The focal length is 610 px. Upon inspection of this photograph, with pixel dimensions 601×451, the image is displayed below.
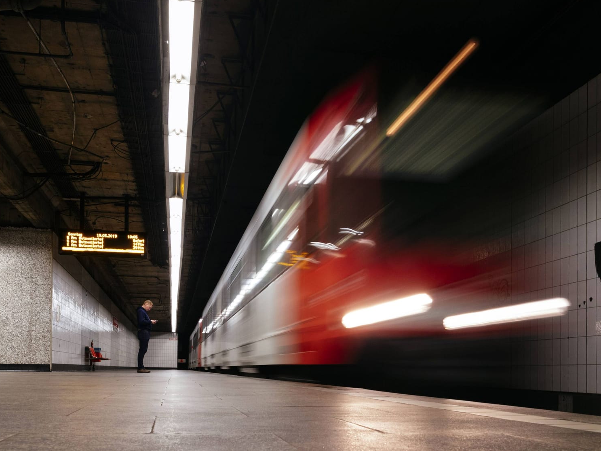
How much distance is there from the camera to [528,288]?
716cm

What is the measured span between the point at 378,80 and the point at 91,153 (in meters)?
10.2

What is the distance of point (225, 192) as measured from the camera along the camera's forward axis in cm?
1374

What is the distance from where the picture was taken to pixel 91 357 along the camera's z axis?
80.6 ft

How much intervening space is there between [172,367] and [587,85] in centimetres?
5636

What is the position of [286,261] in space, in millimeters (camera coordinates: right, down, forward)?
(-172, 433, 7390)

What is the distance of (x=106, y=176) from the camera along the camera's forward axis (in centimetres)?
1553

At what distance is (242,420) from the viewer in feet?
9.56

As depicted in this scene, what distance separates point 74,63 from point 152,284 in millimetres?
25246

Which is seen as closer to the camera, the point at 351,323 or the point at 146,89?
the point at 351,323

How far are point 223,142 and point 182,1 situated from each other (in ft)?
23.2

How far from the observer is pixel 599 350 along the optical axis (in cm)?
577

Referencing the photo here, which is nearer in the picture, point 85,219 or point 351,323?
point 351,323

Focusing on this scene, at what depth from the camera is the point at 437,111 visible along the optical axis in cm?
528

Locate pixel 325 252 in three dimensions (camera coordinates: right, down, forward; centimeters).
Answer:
(24, 26, 601)

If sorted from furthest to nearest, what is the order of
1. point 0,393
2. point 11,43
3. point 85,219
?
1. point 85,219
2. point 11,43
3. point 0,393

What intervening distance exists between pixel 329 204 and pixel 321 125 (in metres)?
0.92

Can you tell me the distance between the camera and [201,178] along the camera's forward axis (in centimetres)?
1655

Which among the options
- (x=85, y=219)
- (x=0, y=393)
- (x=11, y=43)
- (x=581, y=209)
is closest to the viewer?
(x=0, y=393)

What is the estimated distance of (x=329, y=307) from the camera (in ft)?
19.6

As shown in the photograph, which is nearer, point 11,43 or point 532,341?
point 532,341

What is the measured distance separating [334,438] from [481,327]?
12.9 feet

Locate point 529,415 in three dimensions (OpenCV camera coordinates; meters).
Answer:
(1.34, 1.11, 3.65)
